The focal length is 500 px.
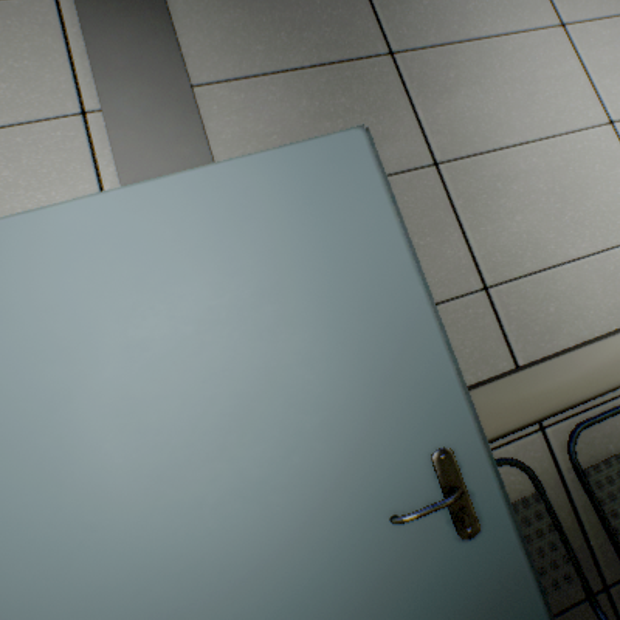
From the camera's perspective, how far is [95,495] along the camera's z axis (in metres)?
1.32

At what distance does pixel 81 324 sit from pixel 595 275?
5.56 feet

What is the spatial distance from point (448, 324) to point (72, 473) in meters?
1.15

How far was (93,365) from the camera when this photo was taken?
137 cm

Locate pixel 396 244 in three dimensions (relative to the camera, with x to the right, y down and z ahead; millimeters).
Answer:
(257, -199, 1436)

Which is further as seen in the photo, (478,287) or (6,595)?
(478,287)

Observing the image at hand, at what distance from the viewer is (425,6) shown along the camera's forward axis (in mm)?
1870

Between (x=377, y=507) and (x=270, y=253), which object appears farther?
(x=270, y=253)

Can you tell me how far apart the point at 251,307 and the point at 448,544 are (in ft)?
2.63

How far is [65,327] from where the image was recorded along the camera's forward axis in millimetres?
1380

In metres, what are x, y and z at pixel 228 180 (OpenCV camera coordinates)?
(-0.24, -0.39, 1.45)

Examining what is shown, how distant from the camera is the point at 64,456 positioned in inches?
52.5

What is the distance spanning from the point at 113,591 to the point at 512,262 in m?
1.50

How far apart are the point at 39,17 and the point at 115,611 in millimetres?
1808

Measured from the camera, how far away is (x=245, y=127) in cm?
169

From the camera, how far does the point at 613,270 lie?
68.7 inches

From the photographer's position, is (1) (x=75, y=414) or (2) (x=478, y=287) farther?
(2) (x=478, y=287)

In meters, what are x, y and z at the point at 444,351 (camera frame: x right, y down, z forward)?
(0.38, 0.11, 1.39)

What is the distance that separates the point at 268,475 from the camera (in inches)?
52.6

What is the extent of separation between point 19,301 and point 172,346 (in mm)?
420

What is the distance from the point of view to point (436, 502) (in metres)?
1.26
